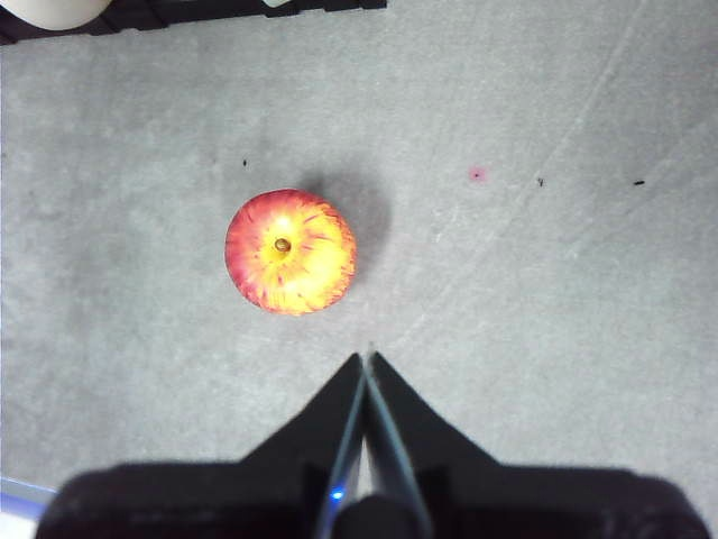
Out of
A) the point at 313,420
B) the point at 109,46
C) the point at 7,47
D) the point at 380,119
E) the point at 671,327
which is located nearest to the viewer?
the point at 313,420

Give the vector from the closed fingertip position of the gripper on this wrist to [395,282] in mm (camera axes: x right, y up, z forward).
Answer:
(18, 16, 197)

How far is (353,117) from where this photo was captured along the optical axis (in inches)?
13.46

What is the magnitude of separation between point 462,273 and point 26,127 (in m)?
0.371

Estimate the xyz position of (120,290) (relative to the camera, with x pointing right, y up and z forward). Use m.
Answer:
(-0.187, -0.017, 0.385)

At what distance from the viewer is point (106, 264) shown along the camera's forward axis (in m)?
0.389

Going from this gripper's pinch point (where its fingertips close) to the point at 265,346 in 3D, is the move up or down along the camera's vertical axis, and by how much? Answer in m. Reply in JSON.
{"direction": "down", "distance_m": 0.029}

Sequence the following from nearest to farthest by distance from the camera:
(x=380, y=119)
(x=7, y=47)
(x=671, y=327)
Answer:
1. (x=671, y=327)
2. (x=380, y=119)
3. (x=7, y=47)

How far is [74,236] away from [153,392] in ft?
0.453

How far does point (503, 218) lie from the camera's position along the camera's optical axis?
1.033 ft

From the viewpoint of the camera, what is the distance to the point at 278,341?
1.150 feet

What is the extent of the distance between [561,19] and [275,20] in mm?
191

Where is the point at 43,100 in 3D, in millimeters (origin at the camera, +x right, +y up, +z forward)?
(-263, 135, 410)

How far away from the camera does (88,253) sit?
393mm

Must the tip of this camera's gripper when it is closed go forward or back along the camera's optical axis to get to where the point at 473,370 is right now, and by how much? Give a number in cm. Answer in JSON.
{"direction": "forward", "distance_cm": 18.2}

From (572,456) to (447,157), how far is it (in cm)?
19.6

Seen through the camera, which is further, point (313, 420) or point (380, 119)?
point (380, 119)

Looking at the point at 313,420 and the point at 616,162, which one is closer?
the point at 313,420

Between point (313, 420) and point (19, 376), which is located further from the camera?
point (19, 376)

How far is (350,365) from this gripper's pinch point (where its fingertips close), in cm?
1.5

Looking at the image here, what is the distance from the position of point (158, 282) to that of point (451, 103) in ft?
0.802

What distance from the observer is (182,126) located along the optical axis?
0.376m

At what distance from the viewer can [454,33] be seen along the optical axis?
1.072 feet

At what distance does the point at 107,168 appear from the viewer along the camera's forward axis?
1.286ft

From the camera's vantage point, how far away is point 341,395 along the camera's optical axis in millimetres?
103

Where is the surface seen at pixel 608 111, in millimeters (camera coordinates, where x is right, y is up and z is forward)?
(143, 93, 302)

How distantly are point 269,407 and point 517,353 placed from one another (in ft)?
0.558
